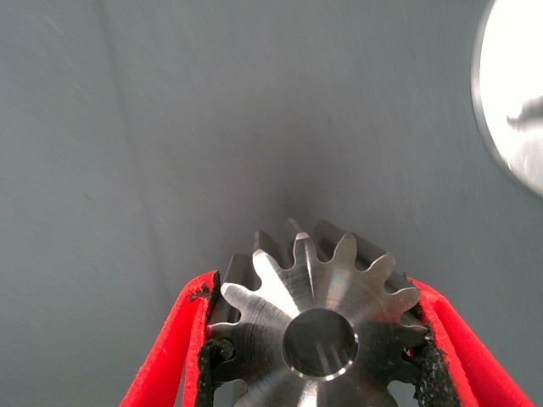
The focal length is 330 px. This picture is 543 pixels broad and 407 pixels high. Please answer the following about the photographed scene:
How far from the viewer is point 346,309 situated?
7.2cm

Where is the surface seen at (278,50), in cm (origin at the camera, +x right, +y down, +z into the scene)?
(0.1, -7.6, 15.8)

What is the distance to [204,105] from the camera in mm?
161

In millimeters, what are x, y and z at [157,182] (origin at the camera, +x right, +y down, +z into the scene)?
(-60, -13, 166)

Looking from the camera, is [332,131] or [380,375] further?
[332,131]

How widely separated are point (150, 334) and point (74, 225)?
0.071m

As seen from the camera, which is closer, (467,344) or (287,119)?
(467,344)

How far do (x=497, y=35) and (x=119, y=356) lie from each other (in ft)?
0.843

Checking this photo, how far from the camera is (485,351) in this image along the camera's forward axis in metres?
0.069

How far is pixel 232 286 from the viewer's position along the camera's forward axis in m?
0.073

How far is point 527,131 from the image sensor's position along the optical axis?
16.5 cm

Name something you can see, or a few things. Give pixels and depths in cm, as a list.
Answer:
- larger gear (318, 318): 7.2 cm

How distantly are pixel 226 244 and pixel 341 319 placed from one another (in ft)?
0.357

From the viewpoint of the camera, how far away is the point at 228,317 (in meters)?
0.075

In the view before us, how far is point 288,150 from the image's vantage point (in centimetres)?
16.6

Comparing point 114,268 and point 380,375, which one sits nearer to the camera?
point 380,375

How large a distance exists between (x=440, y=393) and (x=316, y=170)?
0.118m

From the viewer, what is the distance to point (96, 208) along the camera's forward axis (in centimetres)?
16.8
